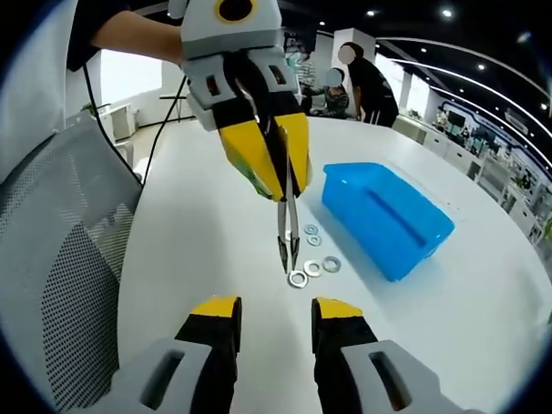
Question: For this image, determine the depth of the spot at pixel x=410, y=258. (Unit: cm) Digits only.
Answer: 13.7

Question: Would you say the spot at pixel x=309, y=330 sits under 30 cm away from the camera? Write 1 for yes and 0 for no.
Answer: 1

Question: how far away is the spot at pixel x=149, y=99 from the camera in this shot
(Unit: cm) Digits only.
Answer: 308.8

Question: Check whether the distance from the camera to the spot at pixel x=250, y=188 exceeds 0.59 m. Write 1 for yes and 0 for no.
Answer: 0

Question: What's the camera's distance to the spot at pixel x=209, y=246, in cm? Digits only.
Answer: 18.7

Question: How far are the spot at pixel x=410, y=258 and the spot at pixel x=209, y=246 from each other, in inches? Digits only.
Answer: 7.7

